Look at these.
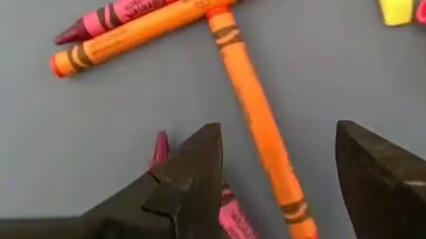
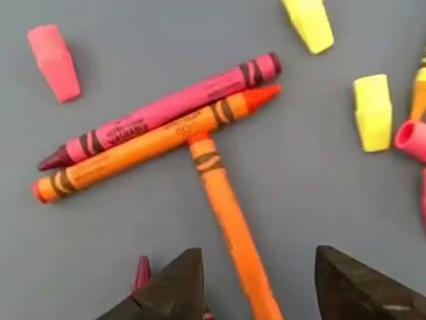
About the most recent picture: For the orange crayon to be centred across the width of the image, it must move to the right.
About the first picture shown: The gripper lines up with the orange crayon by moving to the left.
